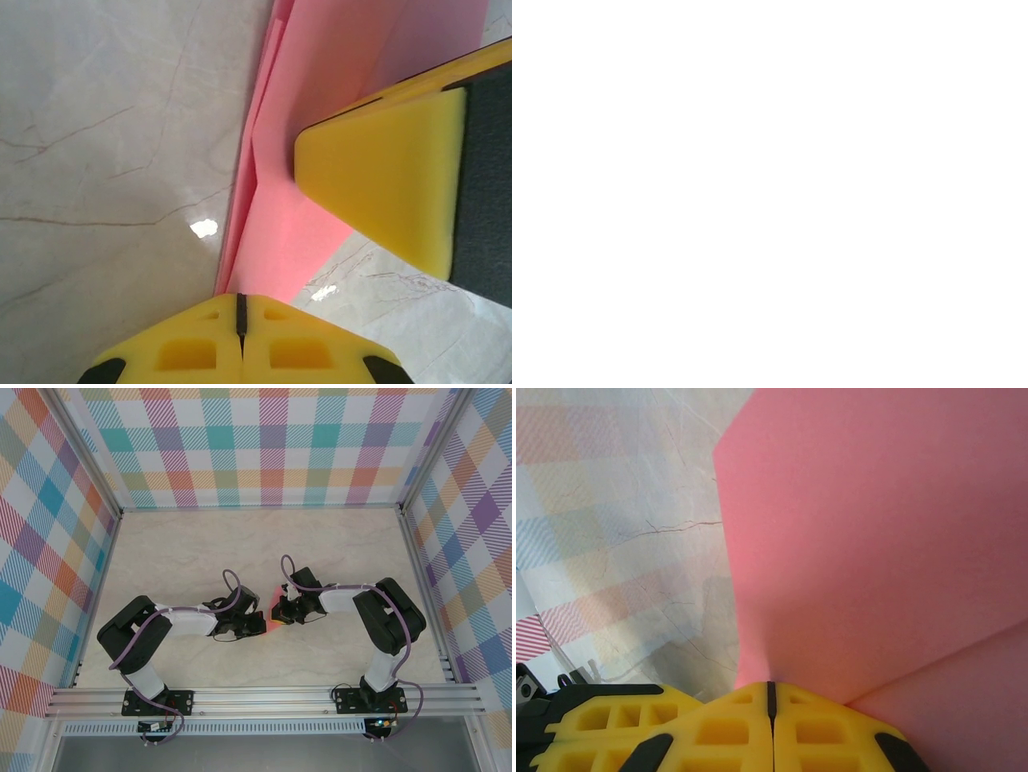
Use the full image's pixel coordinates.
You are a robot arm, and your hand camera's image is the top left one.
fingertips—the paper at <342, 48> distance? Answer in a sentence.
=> The paper at <342, 48> sits 2.9 in from the gripper's fingertips.
